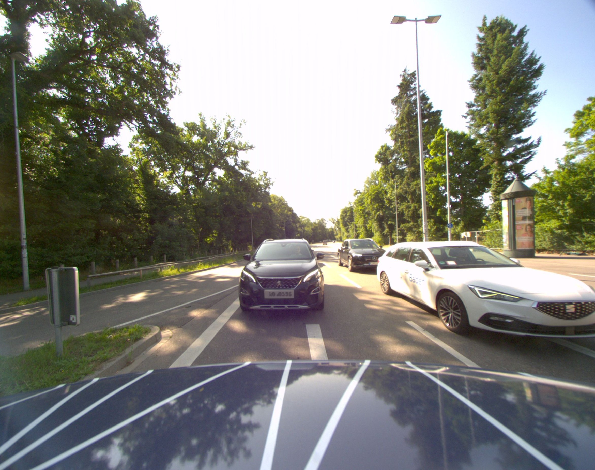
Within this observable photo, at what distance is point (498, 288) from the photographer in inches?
138

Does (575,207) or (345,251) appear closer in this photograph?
(345,251)

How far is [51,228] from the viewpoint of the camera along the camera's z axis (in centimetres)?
1230

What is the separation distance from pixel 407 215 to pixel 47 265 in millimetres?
42870

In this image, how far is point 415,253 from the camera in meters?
5.22

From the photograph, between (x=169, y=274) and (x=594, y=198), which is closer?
(x=169, y=274)

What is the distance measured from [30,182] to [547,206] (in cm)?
3273

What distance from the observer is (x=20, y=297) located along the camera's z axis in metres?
8.62

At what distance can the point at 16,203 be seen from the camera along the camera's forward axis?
10904 mm

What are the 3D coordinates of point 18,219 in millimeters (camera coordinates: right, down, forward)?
(-14072, -776, 11188)

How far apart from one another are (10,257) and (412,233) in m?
43.5

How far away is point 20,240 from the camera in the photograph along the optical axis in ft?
34.4

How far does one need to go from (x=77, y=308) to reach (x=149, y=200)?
18.8 meters

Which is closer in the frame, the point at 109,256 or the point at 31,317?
the point at 31,317

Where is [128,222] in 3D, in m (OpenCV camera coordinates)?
(-14.79, -1.04, 19.77)

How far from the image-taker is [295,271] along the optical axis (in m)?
4.91

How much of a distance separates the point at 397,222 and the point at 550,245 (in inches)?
975

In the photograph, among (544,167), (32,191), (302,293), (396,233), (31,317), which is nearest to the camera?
(302,293)

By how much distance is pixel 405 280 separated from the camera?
509cm

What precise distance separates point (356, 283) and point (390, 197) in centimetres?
4147

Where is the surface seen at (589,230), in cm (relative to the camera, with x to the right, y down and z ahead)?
(1923, -23, 1600)

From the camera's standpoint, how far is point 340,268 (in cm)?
1372

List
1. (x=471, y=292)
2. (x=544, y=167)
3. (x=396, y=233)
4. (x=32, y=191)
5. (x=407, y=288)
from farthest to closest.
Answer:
(x=396, y=233)
(x=544, y=167)
(x=32, y=191)
(x=407, y=288)
(x=471, y=292)
